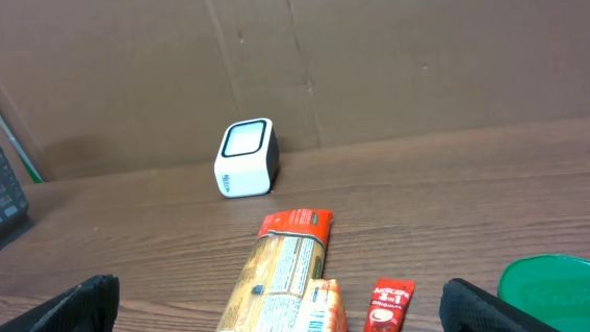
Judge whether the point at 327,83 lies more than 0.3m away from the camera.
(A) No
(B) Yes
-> B
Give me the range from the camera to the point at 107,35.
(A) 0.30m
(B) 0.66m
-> B
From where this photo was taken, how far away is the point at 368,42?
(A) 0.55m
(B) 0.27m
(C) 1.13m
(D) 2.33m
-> A
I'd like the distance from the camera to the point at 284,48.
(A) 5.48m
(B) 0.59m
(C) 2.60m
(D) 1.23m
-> B
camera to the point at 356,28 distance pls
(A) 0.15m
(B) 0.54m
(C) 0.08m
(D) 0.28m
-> B
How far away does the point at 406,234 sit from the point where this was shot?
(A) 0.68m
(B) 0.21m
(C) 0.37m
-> C
